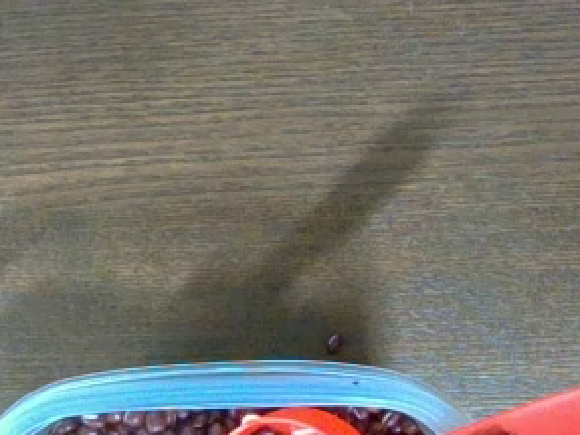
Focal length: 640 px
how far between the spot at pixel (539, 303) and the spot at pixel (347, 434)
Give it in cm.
11.1 cm.
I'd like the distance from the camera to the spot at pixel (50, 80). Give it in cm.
26.1 cm.
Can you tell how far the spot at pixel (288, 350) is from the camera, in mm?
253 mm.
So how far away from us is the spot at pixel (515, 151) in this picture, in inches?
10.3 in.
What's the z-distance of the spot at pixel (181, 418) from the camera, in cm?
19.5 cm.
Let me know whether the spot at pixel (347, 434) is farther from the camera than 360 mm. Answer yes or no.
No.
